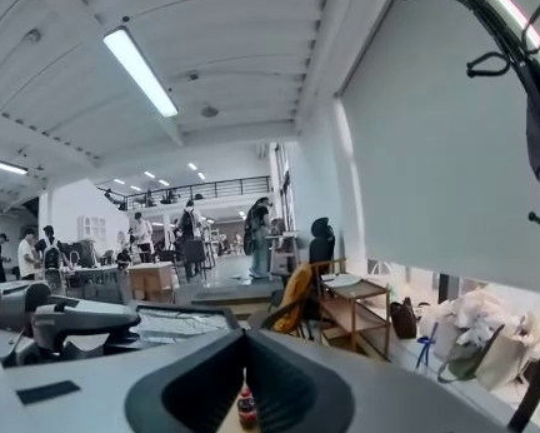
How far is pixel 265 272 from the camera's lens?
10.831 feet

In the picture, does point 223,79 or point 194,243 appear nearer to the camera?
point 223,79

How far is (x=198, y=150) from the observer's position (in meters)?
2.94

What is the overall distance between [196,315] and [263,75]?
97.68 inches

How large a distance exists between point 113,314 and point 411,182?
1.54 metres

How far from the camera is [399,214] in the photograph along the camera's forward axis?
1291 mm

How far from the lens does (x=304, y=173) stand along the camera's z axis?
3.03 meters

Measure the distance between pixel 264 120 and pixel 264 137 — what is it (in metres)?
0.27

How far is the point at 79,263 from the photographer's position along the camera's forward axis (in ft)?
9.10

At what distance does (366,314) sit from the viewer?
3.752 feet

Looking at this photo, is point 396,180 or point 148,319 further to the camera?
point 396,180

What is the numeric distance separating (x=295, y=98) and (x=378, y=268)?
232.3 cm

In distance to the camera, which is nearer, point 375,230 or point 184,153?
point 375,230

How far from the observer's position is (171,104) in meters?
1.73

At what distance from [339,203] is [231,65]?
5.989 ft

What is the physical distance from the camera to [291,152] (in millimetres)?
3754

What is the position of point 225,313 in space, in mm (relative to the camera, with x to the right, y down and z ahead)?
(-61, 136, 241)

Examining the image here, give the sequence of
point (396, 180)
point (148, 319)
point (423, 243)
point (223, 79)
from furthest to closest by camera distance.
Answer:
point (223, 79), point (396, 180), point (423, 243), point (148, 319)

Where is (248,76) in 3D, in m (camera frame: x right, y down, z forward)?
(-0.216, -1.612, 1.950)

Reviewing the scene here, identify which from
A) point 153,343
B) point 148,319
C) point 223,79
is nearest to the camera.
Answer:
point 153,343

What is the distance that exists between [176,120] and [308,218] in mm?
2510

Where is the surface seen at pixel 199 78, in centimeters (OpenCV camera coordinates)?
(-74.5, -157.2, 182.0)

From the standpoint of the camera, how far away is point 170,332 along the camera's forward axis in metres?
0.17
